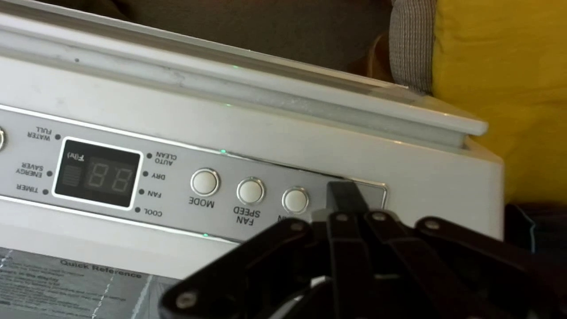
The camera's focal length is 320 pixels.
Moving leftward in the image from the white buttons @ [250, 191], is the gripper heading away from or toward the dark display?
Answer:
Toward
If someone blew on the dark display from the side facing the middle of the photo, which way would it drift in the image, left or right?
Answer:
Left
